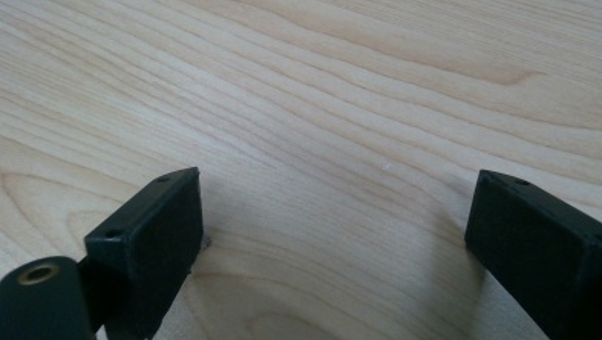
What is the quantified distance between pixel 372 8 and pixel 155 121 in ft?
0.350

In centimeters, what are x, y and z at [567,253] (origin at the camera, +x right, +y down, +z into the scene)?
(4.9, 1.5, 6.1)

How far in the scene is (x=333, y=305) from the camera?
0.093 m

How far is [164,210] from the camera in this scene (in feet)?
0.235

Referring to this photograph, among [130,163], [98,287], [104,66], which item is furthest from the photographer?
[104,66]

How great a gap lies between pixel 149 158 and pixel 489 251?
4.22 inches

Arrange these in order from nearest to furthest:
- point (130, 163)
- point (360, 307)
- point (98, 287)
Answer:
point (98, 287) → point (360, 307) → point (130, 163)

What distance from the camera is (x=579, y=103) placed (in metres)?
0.126

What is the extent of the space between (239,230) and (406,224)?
5.2cm

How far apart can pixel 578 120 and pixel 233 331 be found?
14.0 cm

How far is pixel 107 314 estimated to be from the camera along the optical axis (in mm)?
62

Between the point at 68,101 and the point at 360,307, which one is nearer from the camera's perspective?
the point at 360,307

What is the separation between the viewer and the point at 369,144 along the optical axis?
0.385 feet

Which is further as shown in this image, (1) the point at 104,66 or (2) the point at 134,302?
(1) the point at 104,66

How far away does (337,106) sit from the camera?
0.125 metres

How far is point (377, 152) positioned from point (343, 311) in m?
0.054

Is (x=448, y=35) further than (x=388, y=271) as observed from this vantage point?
Yes

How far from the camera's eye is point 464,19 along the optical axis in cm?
14.8

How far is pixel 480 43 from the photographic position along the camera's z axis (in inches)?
5.53

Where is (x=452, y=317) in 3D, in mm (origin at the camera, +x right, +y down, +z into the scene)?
(42, 41, 91)

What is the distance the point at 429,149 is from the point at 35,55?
0.532ft

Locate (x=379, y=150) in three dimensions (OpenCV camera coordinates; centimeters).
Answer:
(2.7, -0.7, 11.6)

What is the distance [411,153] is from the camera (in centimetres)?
11.6
